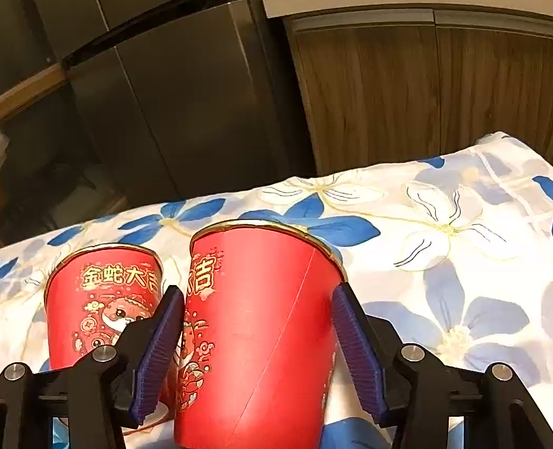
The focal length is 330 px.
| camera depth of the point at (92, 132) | 0.941 m |
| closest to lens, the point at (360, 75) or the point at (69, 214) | the point at (360, 75) |
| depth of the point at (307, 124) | 0.778 m |
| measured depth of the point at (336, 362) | 0.139 m |
